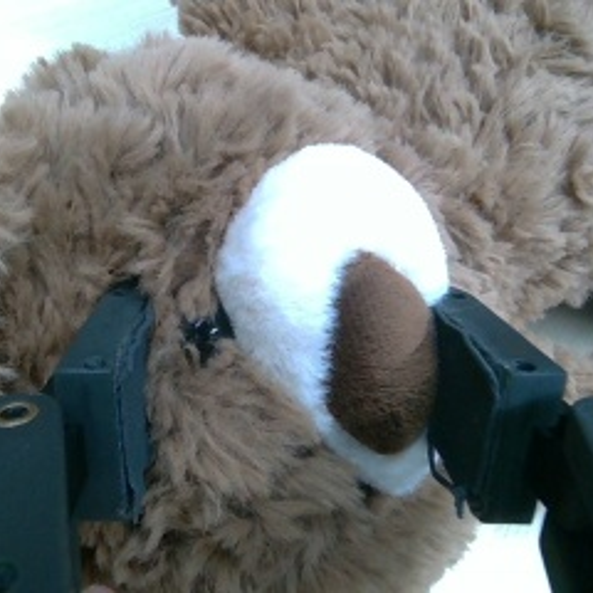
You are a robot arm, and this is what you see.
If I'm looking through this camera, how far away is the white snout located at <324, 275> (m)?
That's 0.101 metres.
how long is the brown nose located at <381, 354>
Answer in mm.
It comes to about 35 millimetres.
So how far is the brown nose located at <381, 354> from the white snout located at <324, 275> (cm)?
roughly 1.8 centimetres
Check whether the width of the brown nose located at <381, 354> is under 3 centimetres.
yep
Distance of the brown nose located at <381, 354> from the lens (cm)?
Approximately 9.6 centimetres.
